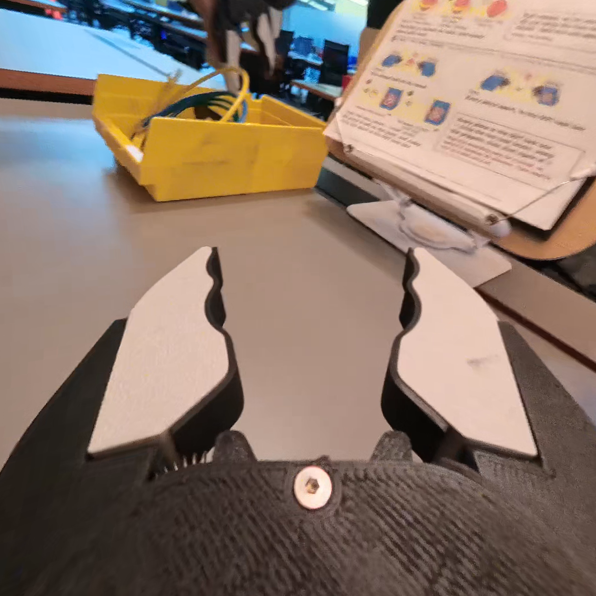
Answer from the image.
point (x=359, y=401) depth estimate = 9.2 inches
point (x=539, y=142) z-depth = 11.0 inches
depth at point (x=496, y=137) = 11.8 inches
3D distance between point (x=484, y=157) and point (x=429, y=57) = 5.9 inches
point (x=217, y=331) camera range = 3.4 inches
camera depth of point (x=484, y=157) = 11.9 inches
